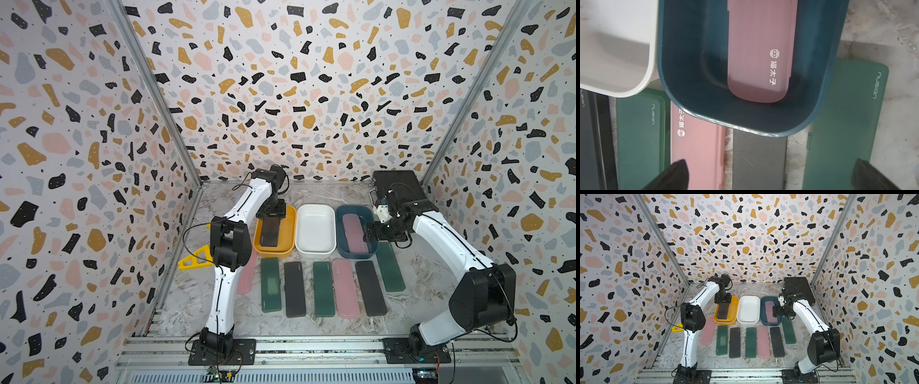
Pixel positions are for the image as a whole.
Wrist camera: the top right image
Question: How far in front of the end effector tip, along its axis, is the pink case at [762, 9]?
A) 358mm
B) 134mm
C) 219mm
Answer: B

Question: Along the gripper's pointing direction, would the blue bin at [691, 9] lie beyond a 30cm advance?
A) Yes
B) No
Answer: B

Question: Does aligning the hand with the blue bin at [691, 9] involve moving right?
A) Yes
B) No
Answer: B

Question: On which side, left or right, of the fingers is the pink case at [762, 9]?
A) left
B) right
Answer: A

